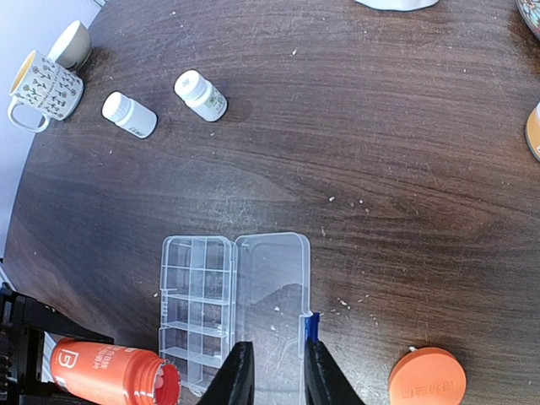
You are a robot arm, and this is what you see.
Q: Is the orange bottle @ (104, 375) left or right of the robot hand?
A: left
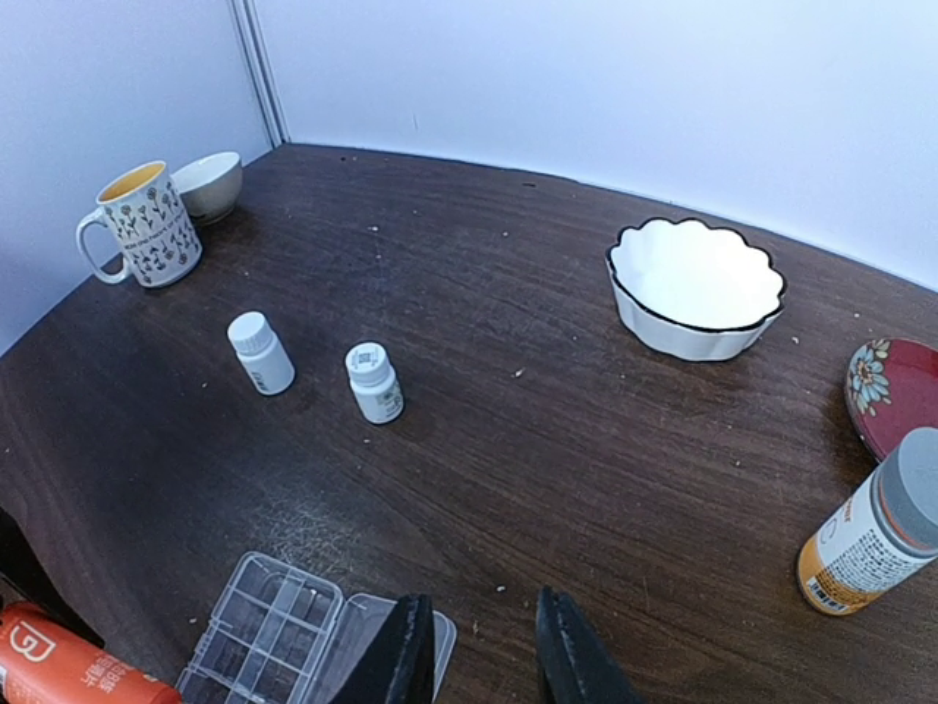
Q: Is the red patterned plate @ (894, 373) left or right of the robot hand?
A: right
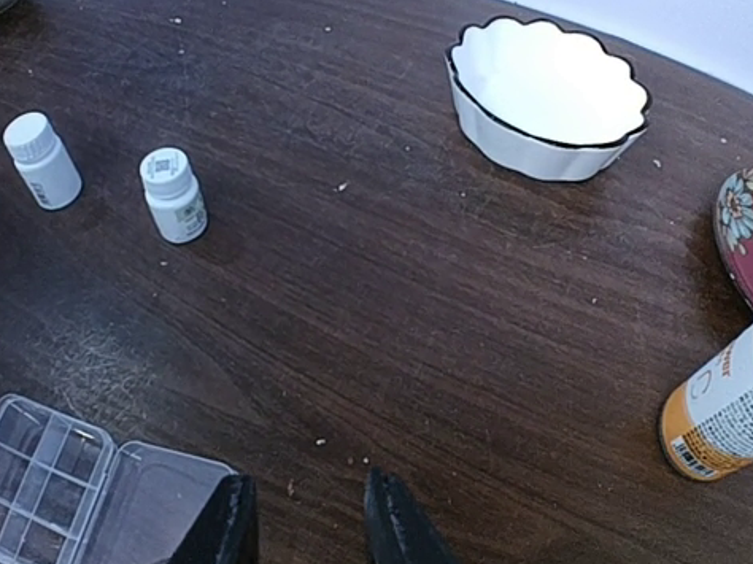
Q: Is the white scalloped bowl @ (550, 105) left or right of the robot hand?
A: right
